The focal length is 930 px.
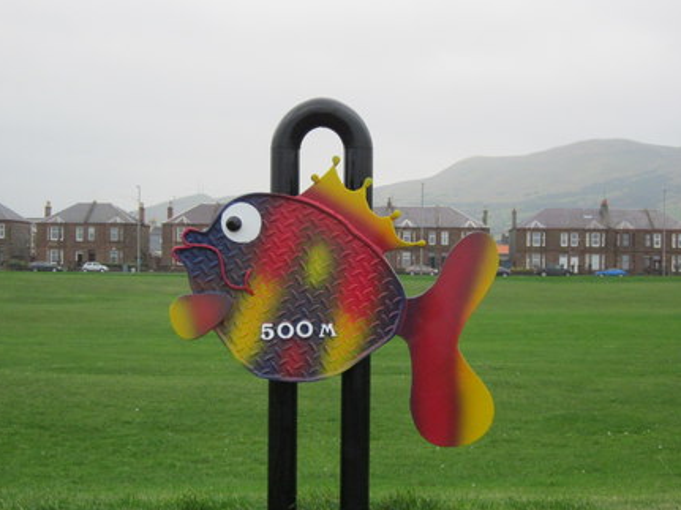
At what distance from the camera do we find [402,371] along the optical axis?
22.2 metres

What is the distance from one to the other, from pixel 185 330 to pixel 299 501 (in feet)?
5.35

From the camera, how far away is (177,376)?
2100 cm

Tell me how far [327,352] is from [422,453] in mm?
8213

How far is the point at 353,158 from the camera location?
623 cm

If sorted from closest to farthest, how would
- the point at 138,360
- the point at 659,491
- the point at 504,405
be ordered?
the point at 659,491 → the point at 504,405 → the point at 138,360

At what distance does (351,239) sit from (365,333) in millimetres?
635

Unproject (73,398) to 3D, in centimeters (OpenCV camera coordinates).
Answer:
(-490, 264, 1699)

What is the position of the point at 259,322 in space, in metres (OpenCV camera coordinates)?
(-0.53, 0.45, 6.13)

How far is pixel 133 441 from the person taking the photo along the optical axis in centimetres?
1404

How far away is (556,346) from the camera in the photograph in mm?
28924

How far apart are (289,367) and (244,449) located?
8.03m

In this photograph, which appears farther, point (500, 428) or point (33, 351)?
point (33, 351)

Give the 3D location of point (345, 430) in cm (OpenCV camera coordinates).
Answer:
(3, 115, 607)

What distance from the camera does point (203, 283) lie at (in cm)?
621

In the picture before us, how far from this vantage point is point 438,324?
6.27 meters

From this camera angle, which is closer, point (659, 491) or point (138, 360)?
point (659, 491)

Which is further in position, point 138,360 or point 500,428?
point 138,360

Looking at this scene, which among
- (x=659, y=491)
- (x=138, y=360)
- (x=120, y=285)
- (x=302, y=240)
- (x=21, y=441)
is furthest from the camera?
(x=120, y=285)

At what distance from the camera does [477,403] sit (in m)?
6.30

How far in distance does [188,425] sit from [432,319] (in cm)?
987

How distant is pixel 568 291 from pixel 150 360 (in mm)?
46209

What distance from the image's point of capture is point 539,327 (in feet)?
120
